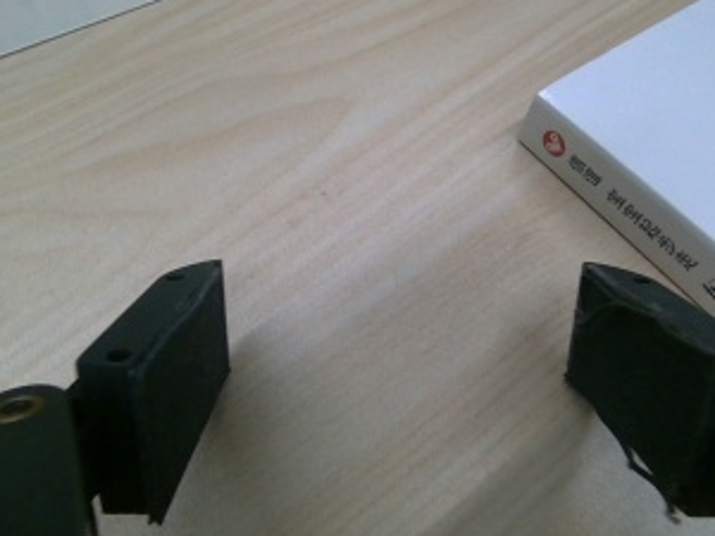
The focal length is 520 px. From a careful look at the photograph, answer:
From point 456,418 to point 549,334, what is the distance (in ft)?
0.087

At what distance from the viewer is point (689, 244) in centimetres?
10.7

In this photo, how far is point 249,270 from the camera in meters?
0.114

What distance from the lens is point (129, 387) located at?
0.195 ft

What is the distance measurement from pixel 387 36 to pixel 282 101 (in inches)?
1.51

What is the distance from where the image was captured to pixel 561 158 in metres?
0.123

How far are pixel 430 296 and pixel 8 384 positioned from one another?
0.087 metres

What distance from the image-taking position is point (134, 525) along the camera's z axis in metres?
0.090

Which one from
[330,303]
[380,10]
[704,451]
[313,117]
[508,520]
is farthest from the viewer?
[380,10]

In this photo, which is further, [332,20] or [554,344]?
[332,20]

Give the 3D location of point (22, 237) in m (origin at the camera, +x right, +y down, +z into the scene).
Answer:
(-0.077, -0.007, 0.118)

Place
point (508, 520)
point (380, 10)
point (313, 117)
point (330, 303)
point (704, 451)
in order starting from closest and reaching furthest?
point (704, 451) → point (508, 520) → point (330, 303) → point (313, 117) → point (380, 10)

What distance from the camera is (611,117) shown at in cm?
11.7

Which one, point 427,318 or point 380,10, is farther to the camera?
point 380,10

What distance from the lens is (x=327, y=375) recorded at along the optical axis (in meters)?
0.103

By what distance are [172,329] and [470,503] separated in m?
0.060

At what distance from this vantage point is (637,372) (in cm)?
7.4

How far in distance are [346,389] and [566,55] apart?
112 mm

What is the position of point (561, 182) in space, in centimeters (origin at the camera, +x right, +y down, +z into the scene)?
(4.9, -2.1, 12.5)

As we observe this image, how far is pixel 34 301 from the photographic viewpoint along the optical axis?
110 millimetres

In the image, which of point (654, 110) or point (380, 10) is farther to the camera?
point (380, 10)

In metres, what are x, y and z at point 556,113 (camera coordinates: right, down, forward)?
(0.046, -0.036, 0.118)
